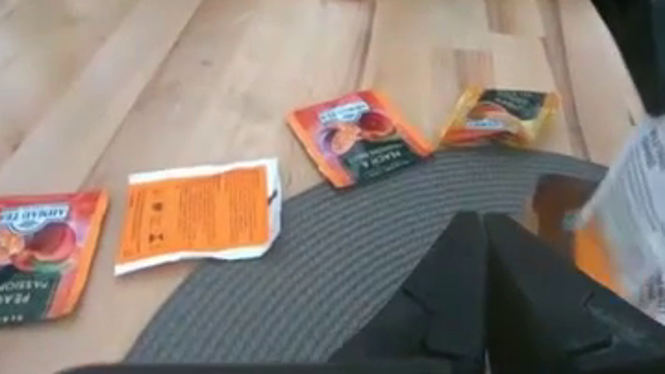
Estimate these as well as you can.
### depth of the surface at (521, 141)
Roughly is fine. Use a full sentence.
The surface at (521, 141) appears at a camera distance of 35 centimeters.

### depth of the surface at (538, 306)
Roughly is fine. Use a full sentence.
The surface at (538, 306) appears at a camera distance of 7 centimeters.

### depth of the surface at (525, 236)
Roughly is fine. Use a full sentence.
The surface at (525, 236) appears at a camera distance of 9 centimeters.

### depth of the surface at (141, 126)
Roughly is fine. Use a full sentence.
The surface at (141, 126) appears at a camera distance of 37 centimeters.

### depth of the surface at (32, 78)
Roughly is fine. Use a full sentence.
The surface at (32, 78) appears at a camera distance of 41 centimeters.

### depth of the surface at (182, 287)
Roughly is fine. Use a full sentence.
The surface at (182, 287) appears at a camera distance of 29 centimeters.

